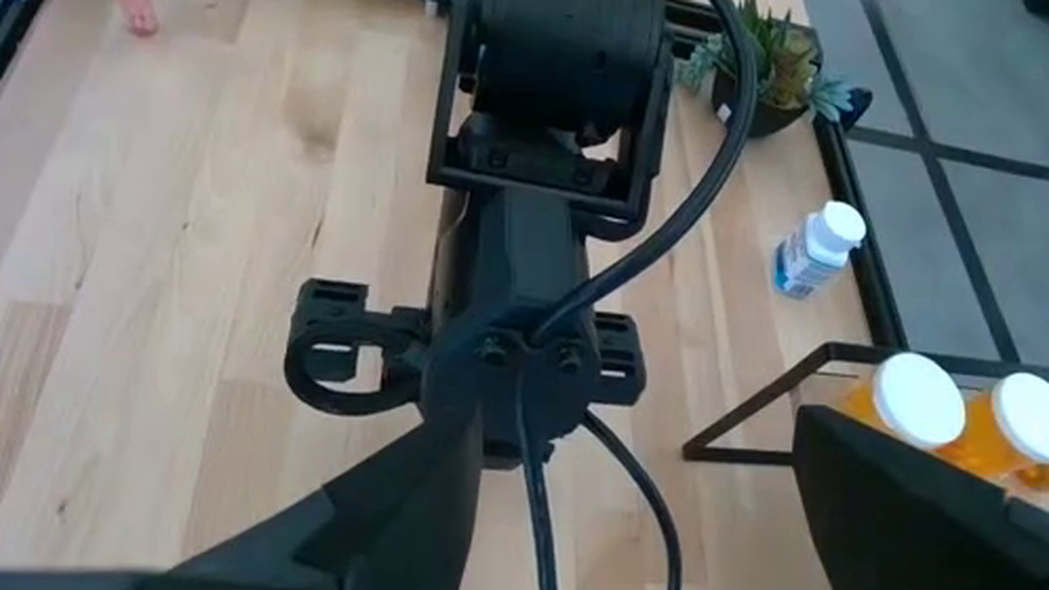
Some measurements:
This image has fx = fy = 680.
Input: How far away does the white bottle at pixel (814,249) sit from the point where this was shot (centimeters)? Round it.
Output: ~57 cm
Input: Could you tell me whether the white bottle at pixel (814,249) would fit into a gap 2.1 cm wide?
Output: no
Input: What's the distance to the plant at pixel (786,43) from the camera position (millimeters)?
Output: ~621 mm
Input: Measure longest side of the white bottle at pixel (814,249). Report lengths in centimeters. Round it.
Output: ~9 cm
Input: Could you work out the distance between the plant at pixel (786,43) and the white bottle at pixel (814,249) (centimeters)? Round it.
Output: ~20 cm
